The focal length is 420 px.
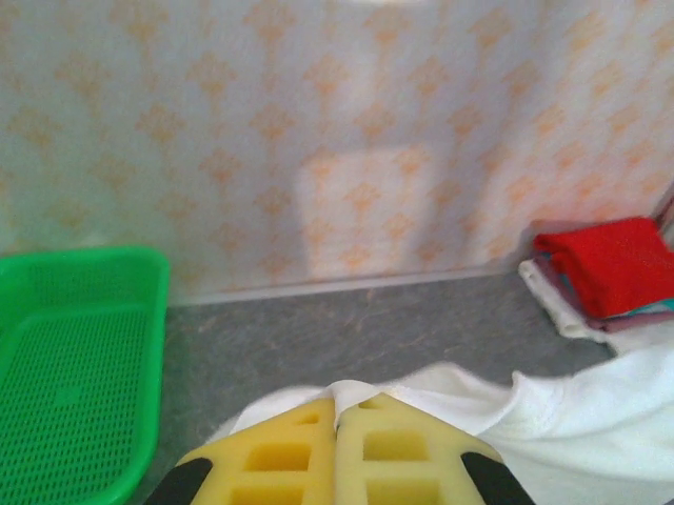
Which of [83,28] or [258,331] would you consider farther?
[258,331]

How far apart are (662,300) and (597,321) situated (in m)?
0.111

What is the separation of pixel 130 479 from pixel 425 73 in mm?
574

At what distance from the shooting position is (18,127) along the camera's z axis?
49.2 cm

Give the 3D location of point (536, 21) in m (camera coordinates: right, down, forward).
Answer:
(0.269, -0.304, 0.538)

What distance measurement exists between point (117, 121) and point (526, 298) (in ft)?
2.298

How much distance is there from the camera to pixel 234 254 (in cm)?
67.9

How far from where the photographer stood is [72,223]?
58.7 centimetres

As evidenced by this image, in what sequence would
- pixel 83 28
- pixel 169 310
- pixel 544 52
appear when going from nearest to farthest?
pixel 83 28 → pixel 544 52 → pixel 169 310

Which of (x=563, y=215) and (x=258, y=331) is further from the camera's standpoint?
(x=563, y=215)

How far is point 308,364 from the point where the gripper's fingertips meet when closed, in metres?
0.522

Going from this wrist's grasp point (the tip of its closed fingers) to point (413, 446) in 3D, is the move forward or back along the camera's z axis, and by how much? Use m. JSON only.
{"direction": "back", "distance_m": 0.023}

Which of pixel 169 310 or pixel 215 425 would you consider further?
pixel 169 310

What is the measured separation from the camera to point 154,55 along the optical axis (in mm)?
473

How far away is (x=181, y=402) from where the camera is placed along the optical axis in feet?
1.772

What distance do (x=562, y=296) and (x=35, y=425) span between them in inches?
31.95

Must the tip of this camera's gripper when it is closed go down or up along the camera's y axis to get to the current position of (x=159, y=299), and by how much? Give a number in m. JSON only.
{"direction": "down", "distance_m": 0.026}

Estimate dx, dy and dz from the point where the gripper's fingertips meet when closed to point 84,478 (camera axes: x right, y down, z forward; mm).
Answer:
(-276, 215, 362)

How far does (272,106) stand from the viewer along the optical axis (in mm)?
540

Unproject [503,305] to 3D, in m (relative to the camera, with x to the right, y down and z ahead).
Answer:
(0.301, 0.091, 0.721)

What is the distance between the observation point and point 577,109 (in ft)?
2.096

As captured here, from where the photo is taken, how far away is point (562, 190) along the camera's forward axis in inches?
29.18

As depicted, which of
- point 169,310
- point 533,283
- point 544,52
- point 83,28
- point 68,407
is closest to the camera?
point 83,28

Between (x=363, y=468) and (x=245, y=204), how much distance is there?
591 mm

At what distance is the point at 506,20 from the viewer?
52.9 cm

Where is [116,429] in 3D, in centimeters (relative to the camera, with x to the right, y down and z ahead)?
(-26.2, 21.5, 49.9)

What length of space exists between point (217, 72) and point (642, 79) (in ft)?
2.062
